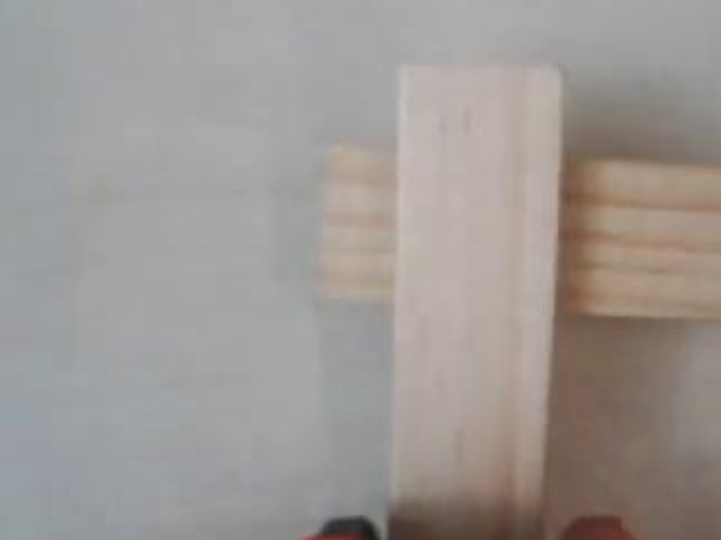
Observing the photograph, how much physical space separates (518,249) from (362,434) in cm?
4.1

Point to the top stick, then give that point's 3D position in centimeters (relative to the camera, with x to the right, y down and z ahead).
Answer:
(478, 308), at (1.2, 0.4, 11.0)

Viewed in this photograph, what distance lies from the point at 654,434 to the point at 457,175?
0.05 m

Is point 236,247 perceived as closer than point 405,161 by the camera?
No

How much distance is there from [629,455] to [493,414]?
41 millimetres

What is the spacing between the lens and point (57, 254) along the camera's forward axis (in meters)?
0.14

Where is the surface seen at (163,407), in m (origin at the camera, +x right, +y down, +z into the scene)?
(-0.024, 0.017, 0.139)

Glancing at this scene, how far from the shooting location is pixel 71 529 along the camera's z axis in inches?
5.38

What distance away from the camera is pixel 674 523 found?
0.467ft

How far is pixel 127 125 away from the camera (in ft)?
0.46

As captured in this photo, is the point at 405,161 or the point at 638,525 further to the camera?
the point at 638,525

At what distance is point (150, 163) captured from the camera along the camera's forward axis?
141 millimetres

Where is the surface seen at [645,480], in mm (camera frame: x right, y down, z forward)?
(37, 28, 143)

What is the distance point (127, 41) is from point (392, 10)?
33mm

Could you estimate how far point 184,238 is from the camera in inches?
5.54

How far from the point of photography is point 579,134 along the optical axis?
14.5 centimetres

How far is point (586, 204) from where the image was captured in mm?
127

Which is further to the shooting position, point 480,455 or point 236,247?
point 236,247
